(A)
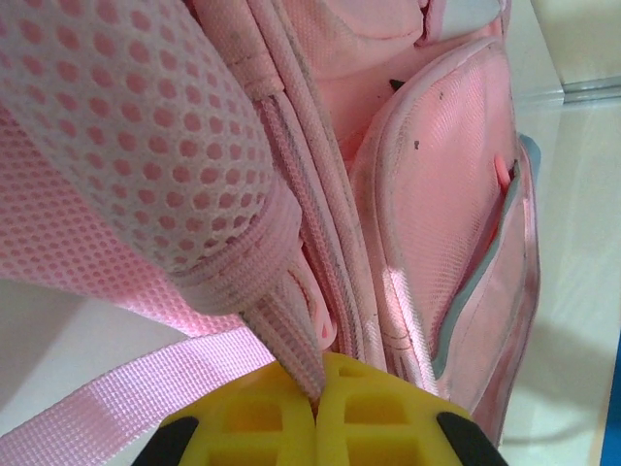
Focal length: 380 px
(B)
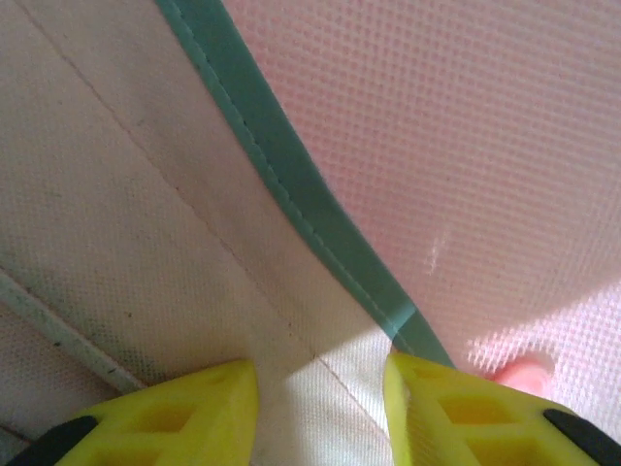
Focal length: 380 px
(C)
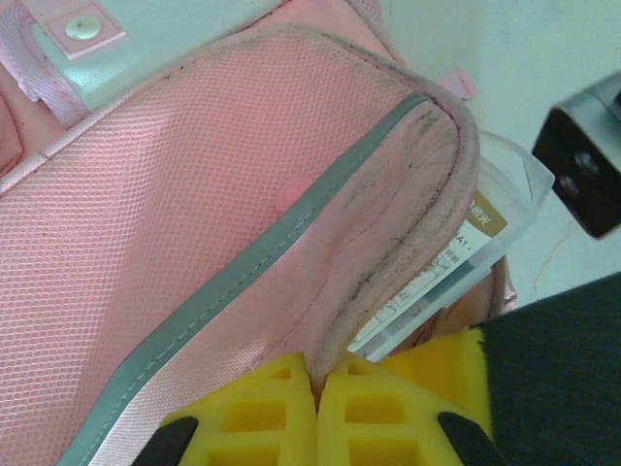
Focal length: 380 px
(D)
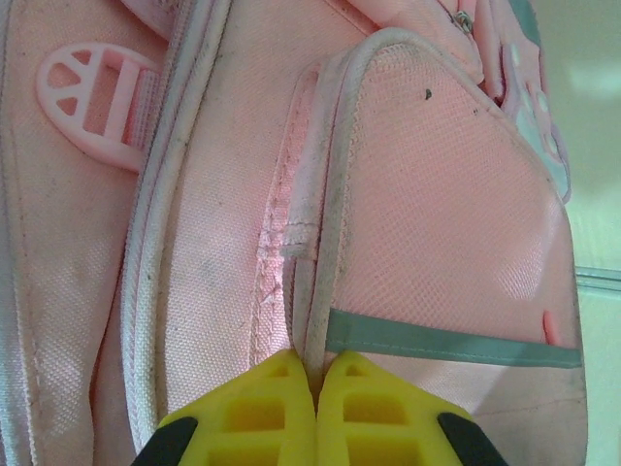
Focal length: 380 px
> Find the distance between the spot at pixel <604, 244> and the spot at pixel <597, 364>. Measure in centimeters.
It comes to 20.3 centimetres.
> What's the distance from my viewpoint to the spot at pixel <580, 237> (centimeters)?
I'd say 62.7 centimetres.
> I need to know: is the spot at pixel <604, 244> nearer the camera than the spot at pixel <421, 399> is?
no
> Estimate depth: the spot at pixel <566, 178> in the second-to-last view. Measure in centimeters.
Around 13.3 centimetres.
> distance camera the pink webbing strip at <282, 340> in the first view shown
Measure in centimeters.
Maybe 6.8 centimetres.
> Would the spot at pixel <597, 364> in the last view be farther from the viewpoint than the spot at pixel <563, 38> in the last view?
yes
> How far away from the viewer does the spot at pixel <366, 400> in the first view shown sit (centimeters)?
Around 7.1 centimetres.
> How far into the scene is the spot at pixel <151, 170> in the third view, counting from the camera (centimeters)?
14.8 centimetres or so.
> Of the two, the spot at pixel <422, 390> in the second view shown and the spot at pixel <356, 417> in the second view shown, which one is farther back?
The spot at pixel <356, 417> in the second view shown is more distant.
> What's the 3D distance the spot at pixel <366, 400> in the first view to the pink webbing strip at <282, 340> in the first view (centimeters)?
I'd say 2.0 centimetres.
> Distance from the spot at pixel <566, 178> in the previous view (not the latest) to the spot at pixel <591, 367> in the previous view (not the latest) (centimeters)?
Close to 8.4 centimetres.
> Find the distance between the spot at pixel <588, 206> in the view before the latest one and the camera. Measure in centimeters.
12.9 centimetres, roughly.
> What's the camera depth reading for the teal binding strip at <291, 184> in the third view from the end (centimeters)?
Roughly 8.1 centimetres.
